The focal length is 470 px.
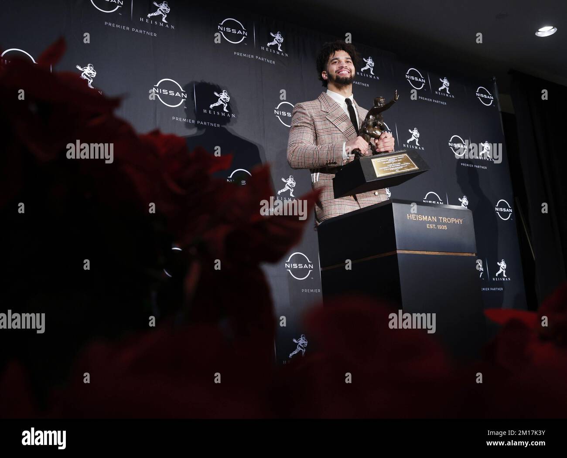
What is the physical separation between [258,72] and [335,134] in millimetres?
1250

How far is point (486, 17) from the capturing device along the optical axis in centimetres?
326

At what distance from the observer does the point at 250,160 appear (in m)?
2.69

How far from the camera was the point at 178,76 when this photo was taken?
8.46 feet

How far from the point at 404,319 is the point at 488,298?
11.4 ft

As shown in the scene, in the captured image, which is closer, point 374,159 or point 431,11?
point 374,159

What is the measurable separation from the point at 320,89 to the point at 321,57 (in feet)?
3.07

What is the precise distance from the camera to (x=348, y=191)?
127 centimetres

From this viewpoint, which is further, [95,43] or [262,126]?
[262,126]

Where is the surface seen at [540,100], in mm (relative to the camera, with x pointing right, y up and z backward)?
(2143, 1076, -3904)

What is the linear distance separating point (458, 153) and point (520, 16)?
1.01 metres

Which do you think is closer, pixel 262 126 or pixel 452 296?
pixel 452 296

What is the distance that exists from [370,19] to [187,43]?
1343 millimetres

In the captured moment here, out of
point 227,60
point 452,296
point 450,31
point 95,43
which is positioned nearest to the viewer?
point 452,296

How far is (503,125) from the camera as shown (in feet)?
13.8

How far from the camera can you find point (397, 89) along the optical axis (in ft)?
11.2

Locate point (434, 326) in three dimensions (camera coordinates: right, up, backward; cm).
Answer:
(32, -21, -99)

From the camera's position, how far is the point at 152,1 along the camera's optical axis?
101 inches

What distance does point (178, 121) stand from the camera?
8.32 feet

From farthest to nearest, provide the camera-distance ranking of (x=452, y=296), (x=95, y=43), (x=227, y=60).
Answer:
(x=227, y=60), (x=95, y=43), (x=452, y=296)

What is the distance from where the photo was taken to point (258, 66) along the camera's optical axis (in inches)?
113

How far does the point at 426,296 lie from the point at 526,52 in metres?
3.38

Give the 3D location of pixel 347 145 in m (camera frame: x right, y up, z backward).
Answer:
(0.20, 0.27, -1.50)
